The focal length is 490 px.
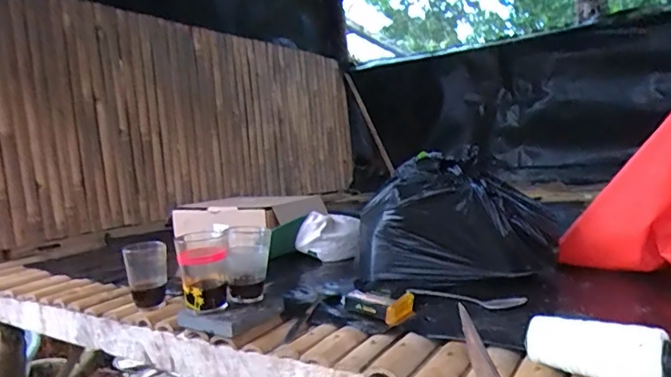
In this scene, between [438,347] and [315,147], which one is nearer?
[438,347]

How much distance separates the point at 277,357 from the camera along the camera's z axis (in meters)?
0.571

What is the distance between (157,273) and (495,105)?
1.724 m

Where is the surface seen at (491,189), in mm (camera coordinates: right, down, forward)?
(236, 1, 732)

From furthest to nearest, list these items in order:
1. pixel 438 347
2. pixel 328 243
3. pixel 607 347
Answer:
pixel 328 243 → pixel 438 347 → pixel 607 347

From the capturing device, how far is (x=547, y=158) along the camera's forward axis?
2015 mm

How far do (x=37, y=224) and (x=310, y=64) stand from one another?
51.76 inches

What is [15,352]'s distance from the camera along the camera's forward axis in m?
1.082

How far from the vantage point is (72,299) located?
2.692 ft

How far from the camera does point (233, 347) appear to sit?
605 mm

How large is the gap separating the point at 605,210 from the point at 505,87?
146.3cm

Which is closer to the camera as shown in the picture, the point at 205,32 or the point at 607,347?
the point at 607,347

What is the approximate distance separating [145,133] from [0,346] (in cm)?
64.5

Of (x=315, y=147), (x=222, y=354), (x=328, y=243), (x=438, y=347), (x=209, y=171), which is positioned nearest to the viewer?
(x=438, y=347)

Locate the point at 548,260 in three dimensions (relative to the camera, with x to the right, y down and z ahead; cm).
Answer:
(32.1, 10.8, 73.1)

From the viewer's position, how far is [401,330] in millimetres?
596

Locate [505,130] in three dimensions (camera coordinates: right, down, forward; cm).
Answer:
(73.1, -25.0, 209.0)

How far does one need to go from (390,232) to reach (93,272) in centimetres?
63.3

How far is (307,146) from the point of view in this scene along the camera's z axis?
2219mm

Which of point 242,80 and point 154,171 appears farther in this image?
point 242,80

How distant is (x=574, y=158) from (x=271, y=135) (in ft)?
4.029

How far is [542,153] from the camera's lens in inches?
79.36

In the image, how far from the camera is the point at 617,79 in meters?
1.823
